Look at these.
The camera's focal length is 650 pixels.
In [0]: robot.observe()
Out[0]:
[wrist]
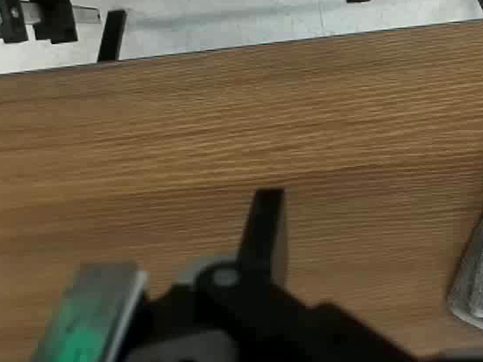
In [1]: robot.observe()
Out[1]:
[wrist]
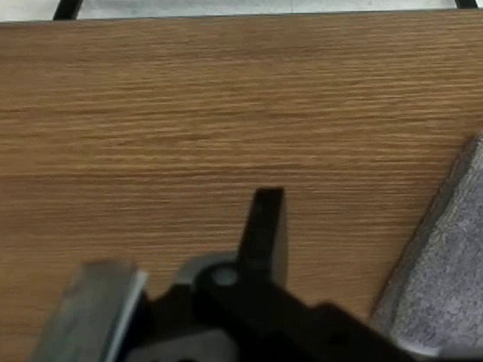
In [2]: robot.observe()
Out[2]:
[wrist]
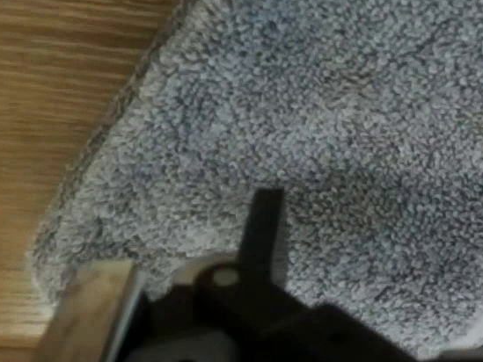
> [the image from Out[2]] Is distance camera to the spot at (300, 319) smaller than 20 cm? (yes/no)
yes
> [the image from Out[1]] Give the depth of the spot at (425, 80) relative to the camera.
46.7 cm
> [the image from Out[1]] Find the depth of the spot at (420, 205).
48.7 cm
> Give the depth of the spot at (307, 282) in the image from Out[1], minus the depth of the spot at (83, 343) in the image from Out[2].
40.6 cm
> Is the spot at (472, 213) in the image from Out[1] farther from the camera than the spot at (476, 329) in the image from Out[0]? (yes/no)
no
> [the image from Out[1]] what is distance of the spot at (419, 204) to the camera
48.7 cm
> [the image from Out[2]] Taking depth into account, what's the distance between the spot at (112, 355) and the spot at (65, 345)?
0.7 cm
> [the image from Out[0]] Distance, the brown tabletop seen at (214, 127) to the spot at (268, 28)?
71.8 cm
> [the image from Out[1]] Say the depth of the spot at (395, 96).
47.2 cm
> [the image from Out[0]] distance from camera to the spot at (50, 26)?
58.3 cm
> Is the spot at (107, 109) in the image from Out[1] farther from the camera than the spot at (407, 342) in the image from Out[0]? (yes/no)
no
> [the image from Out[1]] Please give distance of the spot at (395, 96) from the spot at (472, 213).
10.5 cm
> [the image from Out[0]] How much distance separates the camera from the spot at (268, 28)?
121.9 cm
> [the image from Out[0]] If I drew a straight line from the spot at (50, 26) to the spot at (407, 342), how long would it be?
41.8 cm
